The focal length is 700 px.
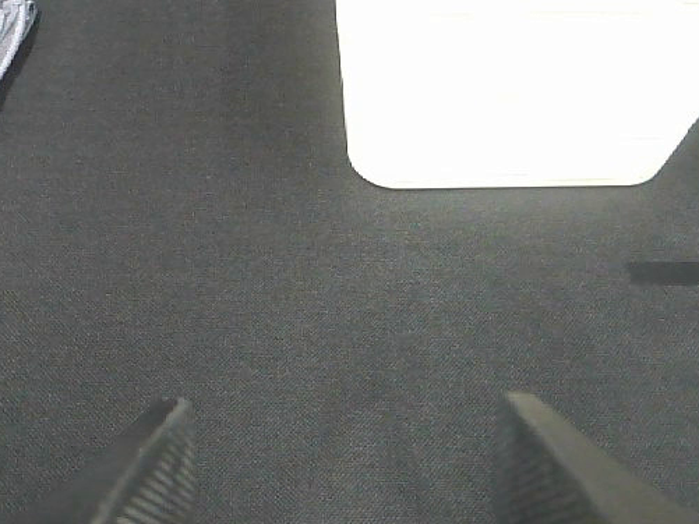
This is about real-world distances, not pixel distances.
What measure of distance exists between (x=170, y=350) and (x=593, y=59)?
27.3 centimetres

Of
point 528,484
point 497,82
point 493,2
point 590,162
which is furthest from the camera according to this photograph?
point 590,162

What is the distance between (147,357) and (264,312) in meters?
0.07

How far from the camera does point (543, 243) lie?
44.3cm

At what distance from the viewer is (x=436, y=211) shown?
453mm

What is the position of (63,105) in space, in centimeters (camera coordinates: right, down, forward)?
(-20.0, -11.0, 48.9)

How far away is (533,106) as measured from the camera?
0.40 metres

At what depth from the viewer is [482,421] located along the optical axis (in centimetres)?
37.0

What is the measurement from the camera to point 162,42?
53.6 centimetres

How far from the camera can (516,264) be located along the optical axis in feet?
1.42

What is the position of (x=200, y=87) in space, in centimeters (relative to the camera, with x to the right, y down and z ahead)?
(-10.9, -12.8, 50.9)

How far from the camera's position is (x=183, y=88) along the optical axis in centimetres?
50.7

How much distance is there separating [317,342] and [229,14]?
12.02 inches

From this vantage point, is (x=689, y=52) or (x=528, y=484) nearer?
(x=528, y=484)

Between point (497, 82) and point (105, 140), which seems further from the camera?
point (105, 140)

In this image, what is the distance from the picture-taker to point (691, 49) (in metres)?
0.36

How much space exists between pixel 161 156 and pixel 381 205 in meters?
0.15

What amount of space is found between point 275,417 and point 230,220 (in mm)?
135

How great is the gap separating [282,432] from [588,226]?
237mm

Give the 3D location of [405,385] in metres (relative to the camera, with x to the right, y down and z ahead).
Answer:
(0.030, 0.067, 0.380)

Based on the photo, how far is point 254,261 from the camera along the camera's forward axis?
1.381 ft

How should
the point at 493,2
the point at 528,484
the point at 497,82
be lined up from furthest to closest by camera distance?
the point at 497,82 → the point at 493,2 → the point at 528,484

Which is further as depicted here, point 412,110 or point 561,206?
point 561,206
